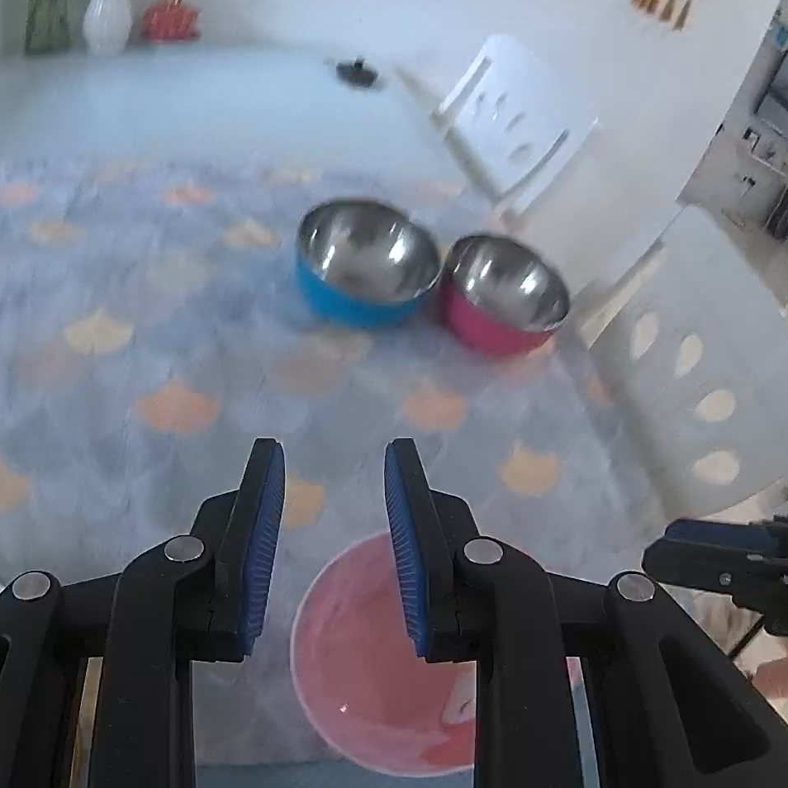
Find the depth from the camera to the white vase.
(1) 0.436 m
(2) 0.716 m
2
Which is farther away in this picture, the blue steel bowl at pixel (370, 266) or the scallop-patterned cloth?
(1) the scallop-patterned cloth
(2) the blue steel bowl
2
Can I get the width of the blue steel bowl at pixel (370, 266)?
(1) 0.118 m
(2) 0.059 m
1
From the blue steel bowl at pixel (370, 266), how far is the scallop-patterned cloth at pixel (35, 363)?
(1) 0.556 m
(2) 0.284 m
2
